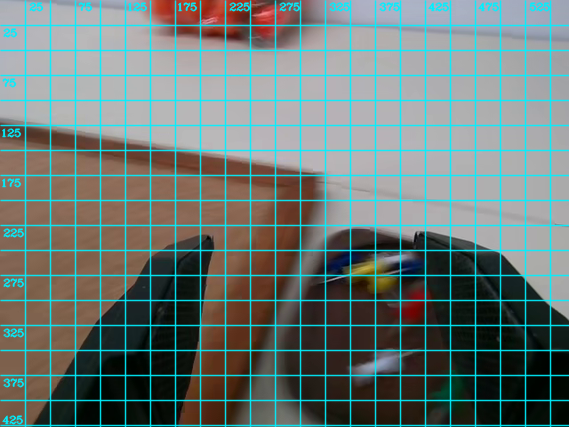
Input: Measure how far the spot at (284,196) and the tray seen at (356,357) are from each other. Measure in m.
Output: It comes to 0.110 m.
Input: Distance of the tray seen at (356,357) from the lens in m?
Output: 0.158 m.
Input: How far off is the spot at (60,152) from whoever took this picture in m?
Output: Around 0.270 m.
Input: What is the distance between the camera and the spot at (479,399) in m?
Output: 0.071 m from the camera.
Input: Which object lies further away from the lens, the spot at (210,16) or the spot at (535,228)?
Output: The spot at (210,16) is farther.
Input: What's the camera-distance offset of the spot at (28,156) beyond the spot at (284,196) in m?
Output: 0.036 m farther.
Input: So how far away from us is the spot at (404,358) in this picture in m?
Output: I'd say 0.157 m.
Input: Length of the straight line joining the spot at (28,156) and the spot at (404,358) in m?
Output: Close to 0.295 m.
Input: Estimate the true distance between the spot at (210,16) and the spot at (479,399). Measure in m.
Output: Roughly 0.481 m.
